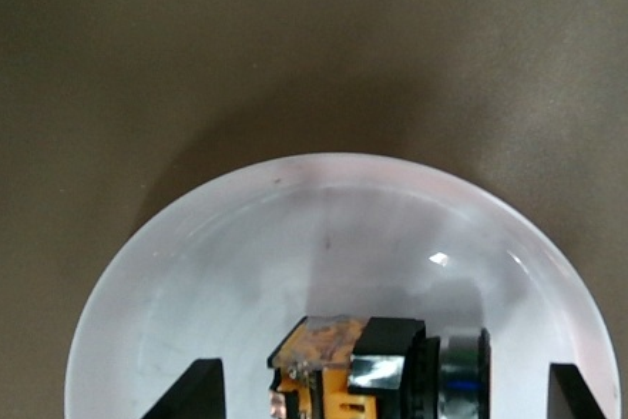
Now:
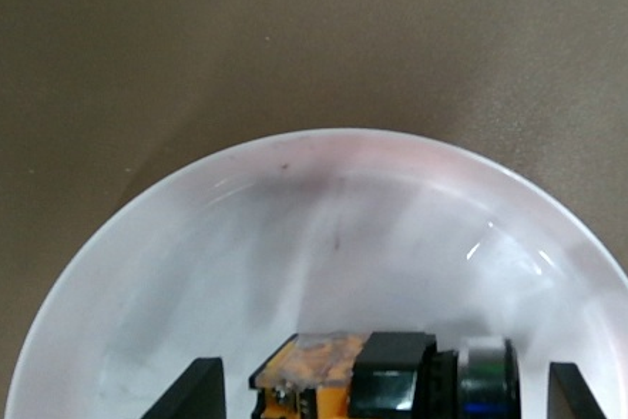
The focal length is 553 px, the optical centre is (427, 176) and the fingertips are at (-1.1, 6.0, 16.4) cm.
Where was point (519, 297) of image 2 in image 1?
[487, 283]
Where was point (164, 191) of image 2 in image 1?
[176, 208]
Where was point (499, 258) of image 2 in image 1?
[469, 253]
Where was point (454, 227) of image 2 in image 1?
[430, 227]
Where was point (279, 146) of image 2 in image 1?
[271, 167]
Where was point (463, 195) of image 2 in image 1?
[436, 201]
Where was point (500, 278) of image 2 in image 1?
[470, 268]
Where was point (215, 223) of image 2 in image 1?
[222, 230]
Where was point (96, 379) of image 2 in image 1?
[134, 361]
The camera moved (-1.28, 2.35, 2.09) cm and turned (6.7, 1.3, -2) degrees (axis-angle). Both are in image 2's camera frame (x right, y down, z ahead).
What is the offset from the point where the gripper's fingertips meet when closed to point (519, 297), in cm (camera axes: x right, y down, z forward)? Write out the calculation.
In image 1: (487, 283)
Lens distortion: small
With the camera's turn undone = (487, 283) rotated by (-6.7, -1.3, 2) degrees = (471, 354)
Shift in y = 354 - 297 = 57 px
Pixels from centre = 354 - 176 = 178 px
Depth = (focal length · move down - pixels from centre · move ahead) / shift = (553 · 2.35 - 178 · 2.09) / 57 = (1299.55 - 372.02) / 57 = 927.53 / 57 = 16.3 cm
Right of the camera = (x - centre x) · depth / focal length = (519 - 427) · 16.3 / 553 = 2.7 cm
Down from the camera = (y - centre y) · depth / focal length = (297 - 176) · 16.3 / 553 = 3.6 cm
Offset = (right, down, depth) - fingertips = (2.7, 3.6, 16.3) - (-1.1, 6.0, 16.4) = (3.8, -2.4, -0.1) cm
Would closing now pinch that exact spot? no
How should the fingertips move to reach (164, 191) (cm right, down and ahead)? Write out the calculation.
In image 1: (176, 208)
Lens distortion: small
With the camera's turn undone = (176, 208) rotated by (-6.7, -1.3, 2) degrees = (155, 265)
Shift in y = 265 - 191 = 74 px
Pixels from centre = 265 - 176 = 89 px
Depth = (focal length · move down - pixels from centre · move ahead) / shift = (553 · 2.35 - 89 · 2.09) / 74 = (1299.55 - 186.01) / 74 = 1113.54 / 74 = 15.0 cm
Right of the camera = (x - centre x) · depth / focal length = (164 - 427) · 15.0 / 553 = -7.1 cm
Down from the camera = (y - centre y) · depth / focal length = (191 - 176) · 15.0 / 553 = 0.4 cm
Offset = (right, down, depth) - fingertips = (-7.1, 0.4, 15.0) - (-1.1, 6.0, 16.4) = (-6.0, -5.6, -1.4) cm
Would closing now pinch that exact spot? no
